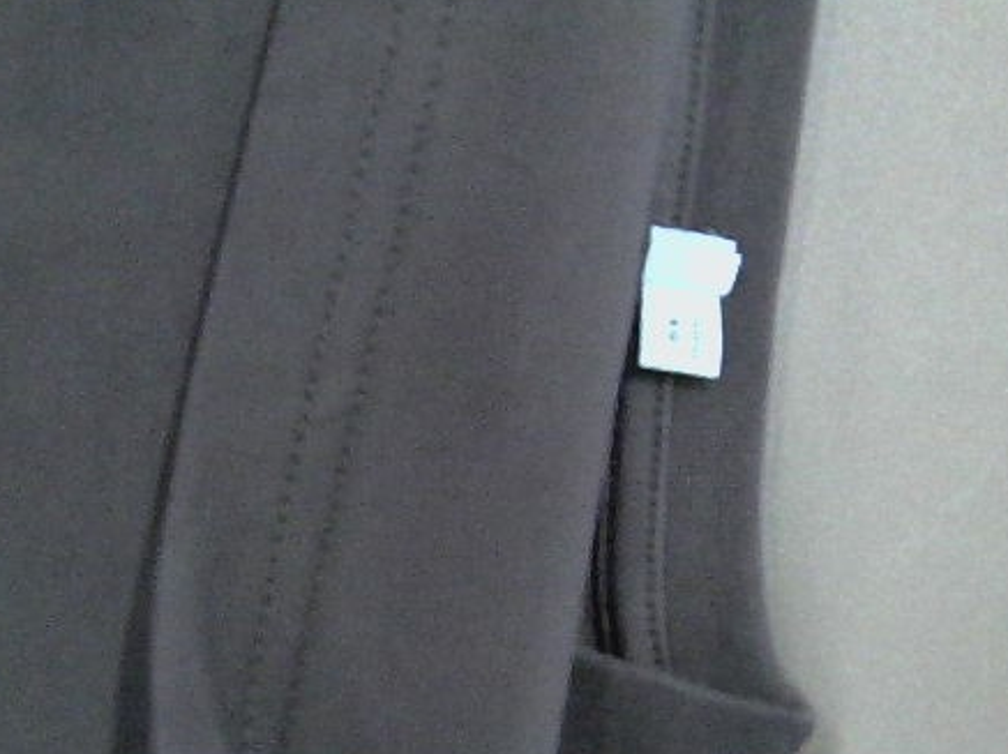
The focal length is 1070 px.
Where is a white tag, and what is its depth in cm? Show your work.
Location: (688, 303)
Edge pixels: (675, 373), (697, 234)
Span in the image = sqrt((697 - 675)^2 + (373 - 234)^2) = 141 px
Real span: about 1.9 cm
Distance from the camera = focal length * real span / span in the image = 1070 * 1.9 / 141 = 14.4 cm
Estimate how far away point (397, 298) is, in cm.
13.6
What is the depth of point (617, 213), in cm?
13.9
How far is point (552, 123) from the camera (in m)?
0.138
